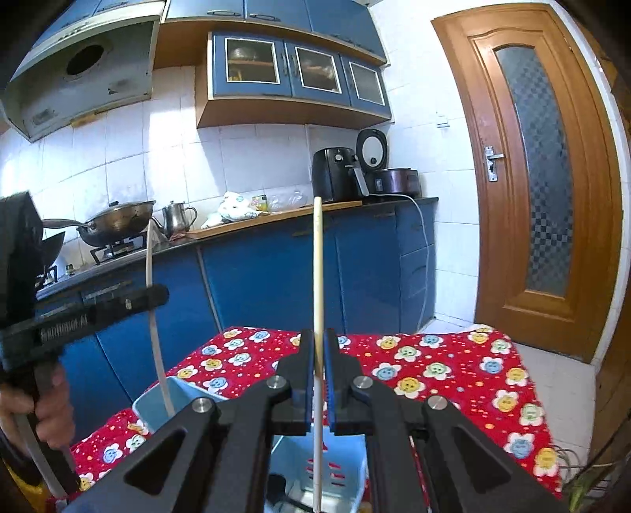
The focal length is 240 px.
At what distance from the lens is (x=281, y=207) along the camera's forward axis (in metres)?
1.021

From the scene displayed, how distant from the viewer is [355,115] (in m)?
1.153

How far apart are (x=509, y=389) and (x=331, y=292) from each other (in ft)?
2.363

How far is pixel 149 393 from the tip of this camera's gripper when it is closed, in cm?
17.5

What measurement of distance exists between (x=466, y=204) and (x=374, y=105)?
77.6 cm

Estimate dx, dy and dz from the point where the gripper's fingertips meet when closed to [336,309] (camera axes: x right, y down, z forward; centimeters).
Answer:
(7.9, 10.2, 80.2)

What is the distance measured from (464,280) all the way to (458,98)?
1048 mm

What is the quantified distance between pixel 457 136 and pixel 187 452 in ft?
4.794

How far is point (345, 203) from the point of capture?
847 millimetres

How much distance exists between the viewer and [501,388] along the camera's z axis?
0.218 meters

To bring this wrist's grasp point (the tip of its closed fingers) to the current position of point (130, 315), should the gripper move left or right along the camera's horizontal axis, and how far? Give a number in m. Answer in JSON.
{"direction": "left", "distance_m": 0.130}

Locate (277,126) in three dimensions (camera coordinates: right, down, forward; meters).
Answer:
(-0.217, -0.820, 1.159)

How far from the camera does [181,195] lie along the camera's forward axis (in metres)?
0.954

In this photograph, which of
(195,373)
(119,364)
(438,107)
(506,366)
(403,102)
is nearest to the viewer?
(506,366)

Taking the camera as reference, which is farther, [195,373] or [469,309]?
[469,309]

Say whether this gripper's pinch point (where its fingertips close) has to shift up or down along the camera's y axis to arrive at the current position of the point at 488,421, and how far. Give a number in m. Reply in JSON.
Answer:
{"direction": "down", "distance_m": 0.129}

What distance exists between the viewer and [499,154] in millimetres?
811

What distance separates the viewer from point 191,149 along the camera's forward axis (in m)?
0.937

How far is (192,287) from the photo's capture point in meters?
0.603

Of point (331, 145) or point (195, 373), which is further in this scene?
point (331, 145)

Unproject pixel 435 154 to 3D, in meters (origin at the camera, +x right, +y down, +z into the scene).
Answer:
(0.679, -0.680, 1.135)

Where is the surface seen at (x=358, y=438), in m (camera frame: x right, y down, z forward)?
(0.027, 0.105, 0.127)

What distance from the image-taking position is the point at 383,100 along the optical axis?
1.178 m

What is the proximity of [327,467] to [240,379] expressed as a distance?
0.754 feet

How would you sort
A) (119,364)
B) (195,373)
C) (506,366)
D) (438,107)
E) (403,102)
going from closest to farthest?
1. (506,366)
2. (195,373)
3. (119,364)
4. (438,107)
5. (403,102)

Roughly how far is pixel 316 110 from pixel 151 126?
83.5 centimetres

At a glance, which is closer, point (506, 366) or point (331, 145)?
point (506, 366)
